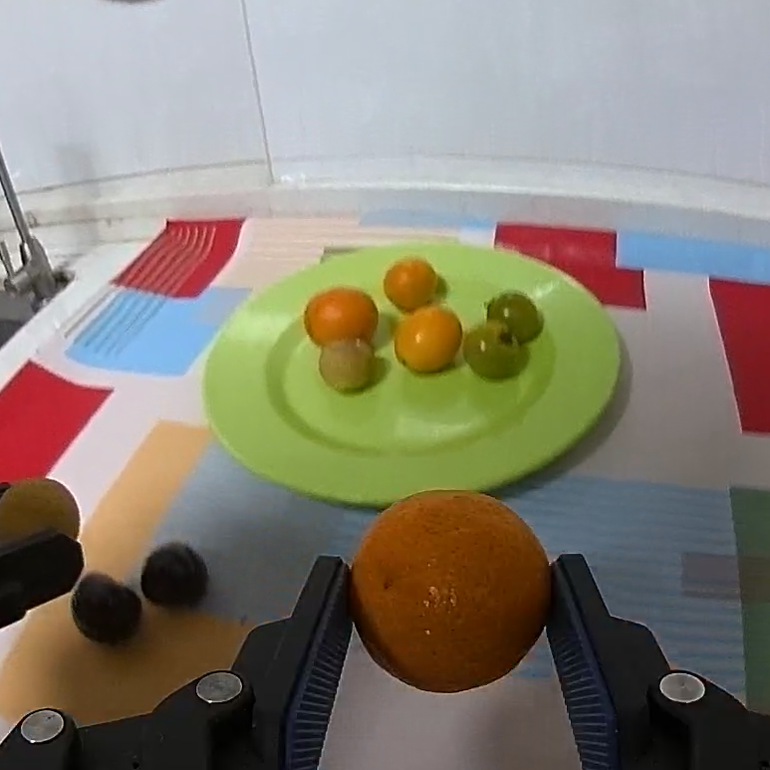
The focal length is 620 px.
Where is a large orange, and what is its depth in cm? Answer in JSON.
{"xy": [447, 568], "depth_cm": 10.2}
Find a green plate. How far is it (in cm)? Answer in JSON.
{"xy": [452, 428], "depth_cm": 29.1}
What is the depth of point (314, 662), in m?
0.085
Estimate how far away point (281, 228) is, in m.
0.455
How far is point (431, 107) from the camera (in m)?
0.403
